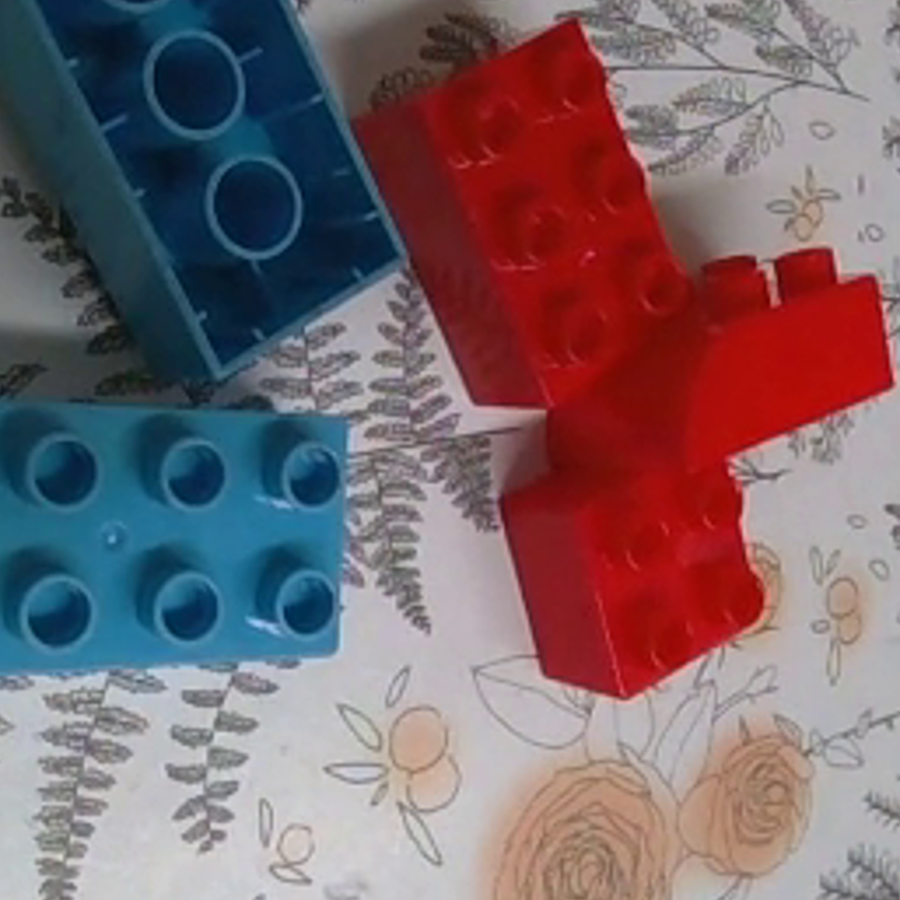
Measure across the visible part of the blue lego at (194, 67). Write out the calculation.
Actual size ≈ 3.6 cm
Endpoints: (29, 149), (297, 17)
Size in the image = √((297 - 29)² + (149 - 17)²) = 299 px
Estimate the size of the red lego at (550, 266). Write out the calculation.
Actual size ≈ 4.6 cm
Endpoints: (467, 73), (598, 375)
Size in the image = √((598 - 467)² + (375 - 73)²) = 329 px
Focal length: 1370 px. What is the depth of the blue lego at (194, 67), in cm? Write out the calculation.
Distance = focal length · actual size / size in the image = 1370 · 3.6 / 299 = 16.5 cm
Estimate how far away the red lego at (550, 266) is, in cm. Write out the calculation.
Distance = focal length · actual size / size in the image = 1370 · 4.6 / 329 = 19.2 cm
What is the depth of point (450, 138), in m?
0.187
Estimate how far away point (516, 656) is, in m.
0.218
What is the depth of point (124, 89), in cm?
16.1
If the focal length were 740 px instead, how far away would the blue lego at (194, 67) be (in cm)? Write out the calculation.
Distance = focal length · actual size / size in the image = 740 · 3.6 / 299 = 8.9 cm
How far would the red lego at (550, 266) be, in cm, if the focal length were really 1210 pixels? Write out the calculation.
Distance = focal length · actual size / size in the image = 1210 · 4.6 / 329 = 16.9 cm
